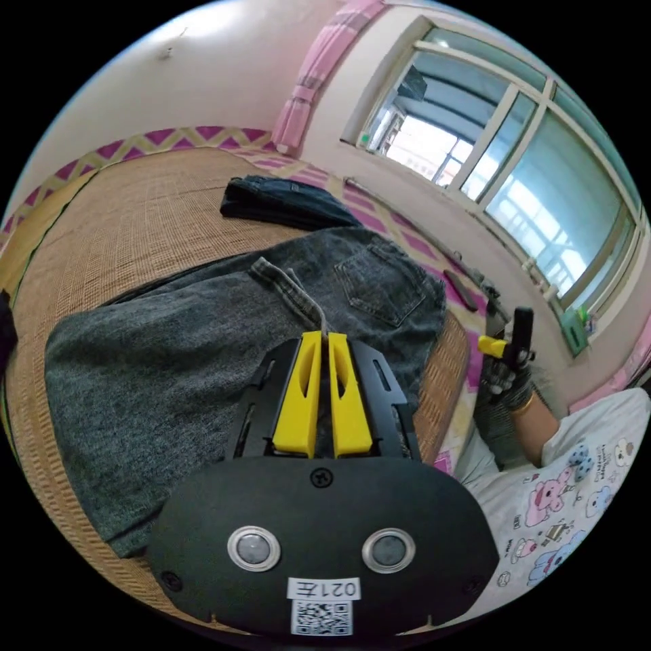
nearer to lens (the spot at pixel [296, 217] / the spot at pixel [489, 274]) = the spot at pixel [296, 217]
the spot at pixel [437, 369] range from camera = 0.280 m
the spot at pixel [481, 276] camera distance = 0.776 m
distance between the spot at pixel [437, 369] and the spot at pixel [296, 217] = 0.393 m
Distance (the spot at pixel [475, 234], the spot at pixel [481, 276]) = 0.232 m
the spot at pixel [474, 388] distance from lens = 0.303 m
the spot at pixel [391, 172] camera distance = 0.877 m
